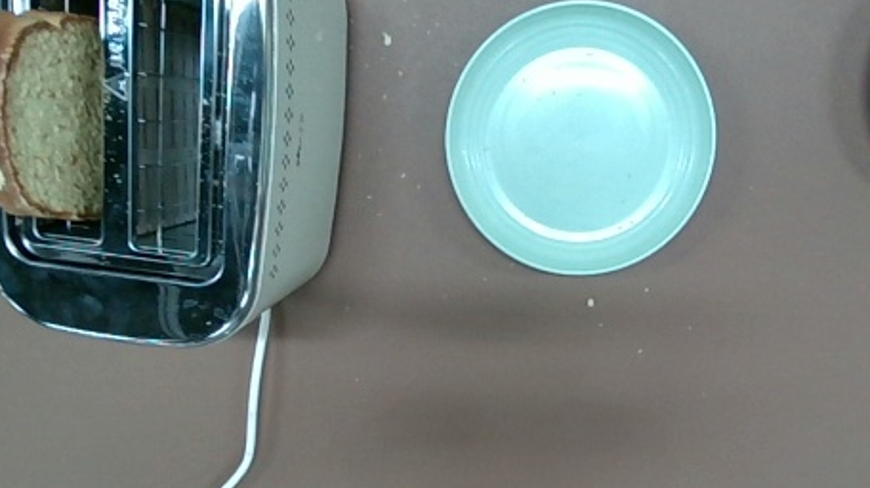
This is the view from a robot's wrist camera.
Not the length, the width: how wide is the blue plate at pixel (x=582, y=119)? Approximately 8 inches.
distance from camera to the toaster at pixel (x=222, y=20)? I'd estimate 15 inches.
